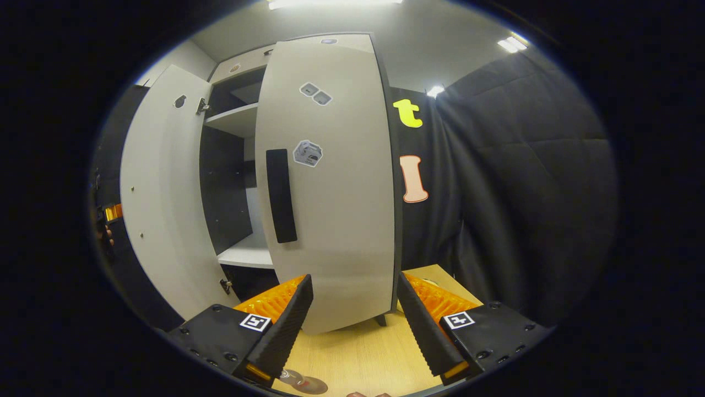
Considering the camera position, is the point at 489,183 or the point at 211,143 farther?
the point at 489,183

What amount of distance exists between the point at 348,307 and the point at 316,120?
45.7cm

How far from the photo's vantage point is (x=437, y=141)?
965mm

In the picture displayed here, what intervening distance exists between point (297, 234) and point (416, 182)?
2.621ft

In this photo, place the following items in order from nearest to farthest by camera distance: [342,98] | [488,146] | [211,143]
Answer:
[342,98], [211,143], [488,146]

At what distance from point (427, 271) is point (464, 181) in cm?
59.5

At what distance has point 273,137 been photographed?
0.845ft

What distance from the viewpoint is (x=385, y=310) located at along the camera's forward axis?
0.385 metres

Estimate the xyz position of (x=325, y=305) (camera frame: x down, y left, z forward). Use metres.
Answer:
(0.267, 0.064, 0.333)

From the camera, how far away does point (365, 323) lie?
490mm

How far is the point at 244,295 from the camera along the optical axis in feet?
1.610

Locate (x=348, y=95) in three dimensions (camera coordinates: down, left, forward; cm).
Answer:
(-22.8, 0.9, 27.3)

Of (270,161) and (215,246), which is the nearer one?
(270,161)

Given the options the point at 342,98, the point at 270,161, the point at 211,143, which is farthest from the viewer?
the point at 211,143

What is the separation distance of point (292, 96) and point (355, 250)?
0.354m

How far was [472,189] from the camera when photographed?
31.37 inches

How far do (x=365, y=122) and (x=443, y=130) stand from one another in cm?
95.5

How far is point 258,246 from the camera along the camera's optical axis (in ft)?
1.848

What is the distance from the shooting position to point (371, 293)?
35.9 cm

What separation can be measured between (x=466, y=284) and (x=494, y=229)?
0.414 meters

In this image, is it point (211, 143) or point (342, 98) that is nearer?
point (342, 98)

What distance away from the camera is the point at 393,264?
1.179 ft

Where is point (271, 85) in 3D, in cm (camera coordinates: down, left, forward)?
(-25.6, 15.8, 23.8)
